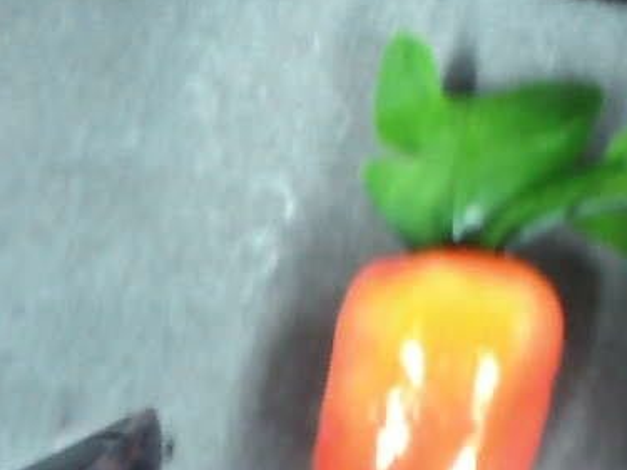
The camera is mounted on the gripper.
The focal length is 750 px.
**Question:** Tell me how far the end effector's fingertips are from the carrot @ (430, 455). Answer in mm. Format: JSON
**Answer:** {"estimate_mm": 14}

